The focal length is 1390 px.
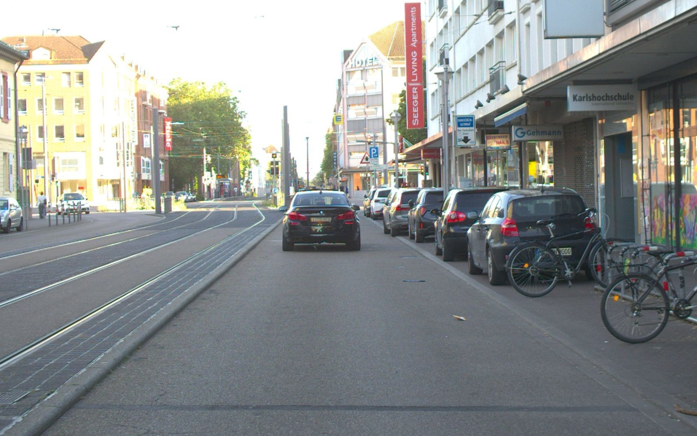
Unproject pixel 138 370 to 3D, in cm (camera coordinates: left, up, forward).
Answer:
(179, -129, 1183)

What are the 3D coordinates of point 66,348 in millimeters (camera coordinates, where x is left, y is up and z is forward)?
(2644, -1214, 13046)

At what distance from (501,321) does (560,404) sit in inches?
238

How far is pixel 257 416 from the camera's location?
30.9 feet

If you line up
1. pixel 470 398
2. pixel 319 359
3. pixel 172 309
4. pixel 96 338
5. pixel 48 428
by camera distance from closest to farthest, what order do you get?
pixel 48 428 → pixel 470 398 → pixel 319 359 → pixel 96 338 → pixel 172 309

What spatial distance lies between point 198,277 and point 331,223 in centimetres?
933

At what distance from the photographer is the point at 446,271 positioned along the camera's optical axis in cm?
2585

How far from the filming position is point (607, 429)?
9.04 m

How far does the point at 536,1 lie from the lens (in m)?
43.7

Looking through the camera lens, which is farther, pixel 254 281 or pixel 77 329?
pixel 254 281

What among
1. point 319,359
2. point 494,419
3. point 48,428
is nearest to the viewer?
point 48,428

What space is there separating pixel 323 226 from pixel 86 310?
15.4 m

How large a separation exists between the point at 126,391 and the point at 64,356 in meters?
2.01

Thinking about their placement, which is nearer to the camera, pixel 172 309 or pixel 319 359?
pixel 319 359

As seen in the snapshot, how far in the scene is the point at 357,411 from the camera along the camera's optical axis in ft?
31.9

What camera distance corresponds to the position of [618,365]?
12010 millimetres

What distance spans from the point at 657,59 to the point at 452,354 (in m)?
11.1

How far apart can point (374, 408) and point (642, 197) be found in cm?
2265

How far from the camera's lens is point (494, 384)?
11108 mm

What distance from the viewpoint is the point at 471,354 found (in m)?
13.0

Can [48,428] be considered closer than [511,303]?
Yes

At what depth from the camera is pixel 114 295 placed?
1965 cm

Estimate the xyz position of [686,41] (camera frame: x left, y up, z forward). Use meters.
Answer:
(-4.85, 2.51, 20.02)
